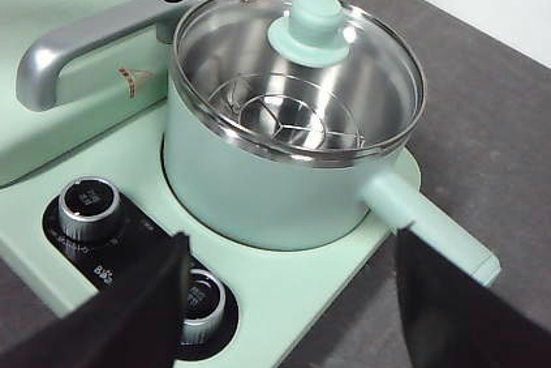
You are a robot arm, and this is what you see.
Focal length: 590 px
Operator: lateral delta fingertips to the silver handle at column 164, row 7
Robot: left: 3.4 inches
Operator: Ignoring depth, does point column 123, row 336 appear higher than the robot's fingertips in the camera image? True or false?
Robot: false
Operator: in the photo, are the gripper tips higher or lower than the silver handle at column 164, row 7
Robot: lower
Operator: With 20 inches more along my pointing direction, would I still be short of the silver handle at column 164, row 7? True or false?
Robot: false
